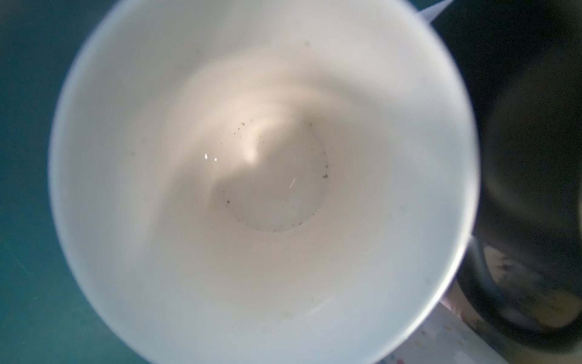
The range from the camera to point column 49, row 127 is 11cm.
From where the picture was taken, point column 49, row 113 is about 11cm away.
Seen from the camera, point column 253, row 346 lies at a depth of 7cm.
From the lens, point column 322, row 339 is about 7cm away.
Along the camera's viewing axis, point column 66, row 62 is 11cm out.
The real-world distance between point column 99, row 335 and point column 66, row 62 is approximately 17cm.
